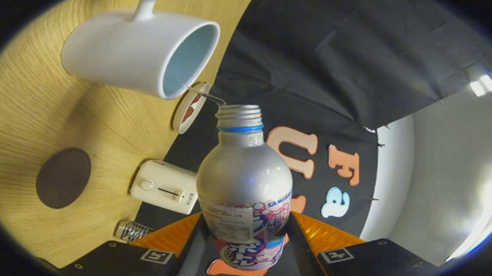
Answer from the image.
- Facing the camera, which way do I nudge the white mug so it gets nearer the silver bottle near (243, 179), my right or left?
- left
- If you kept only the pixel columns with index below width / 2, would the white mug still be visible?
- yes
